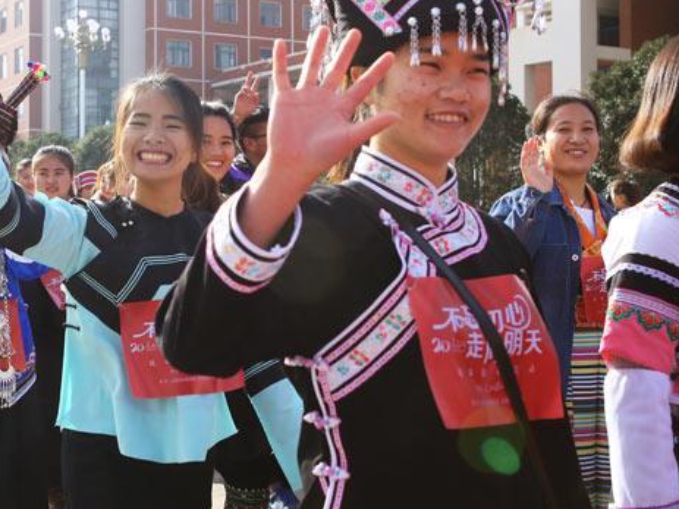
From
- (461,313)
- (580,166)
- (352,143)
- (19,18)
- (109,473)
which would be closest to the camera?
(352,143)

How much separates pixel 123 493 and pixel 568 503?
1.43 metres

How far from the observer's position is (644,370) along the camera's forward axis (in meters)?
2.07

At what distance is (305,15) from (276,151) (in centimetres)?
5298

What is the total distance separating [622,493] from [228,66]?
1987 inches

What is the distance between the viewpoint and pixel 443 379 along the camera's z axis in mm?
1642

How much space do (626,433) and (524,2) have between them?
872 mm

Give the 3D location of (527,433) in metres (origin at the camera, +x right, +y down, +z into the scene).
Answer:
(0.30, 0.29, 1.71)

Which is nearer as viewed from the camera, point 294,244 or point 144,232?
point 294,244

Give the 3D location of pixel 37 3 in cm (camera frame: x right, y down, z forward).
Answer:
(-1537, -1278, 5035)

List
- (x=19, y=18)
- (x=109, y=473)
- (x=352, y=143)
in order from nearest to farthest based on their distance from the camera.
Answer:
(x=352, y=143) < (x=109, y=473) < (x=19, y=18)

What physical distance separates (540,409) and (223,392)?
5.08 feet

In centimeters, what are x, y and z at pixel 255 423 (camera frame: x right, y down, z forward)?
(-30, 60, 365)

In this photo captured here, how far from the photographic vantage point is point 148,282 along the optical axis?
2.94m

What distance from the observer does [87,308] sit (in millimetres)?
2967

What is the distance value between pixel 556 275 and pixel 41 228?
236cm

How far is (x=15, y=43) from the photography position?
51.9 meters

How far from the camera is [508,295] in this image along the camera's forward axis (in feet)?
5.89

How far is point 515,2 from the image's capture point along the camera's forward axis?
1904mm

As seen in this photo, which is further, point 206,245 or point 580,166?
point 580,166

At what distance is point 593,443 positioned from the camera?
424 centimetres

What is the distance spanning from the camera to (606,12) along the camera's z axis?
86.0 feet

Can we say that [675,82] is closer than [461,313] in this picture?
No
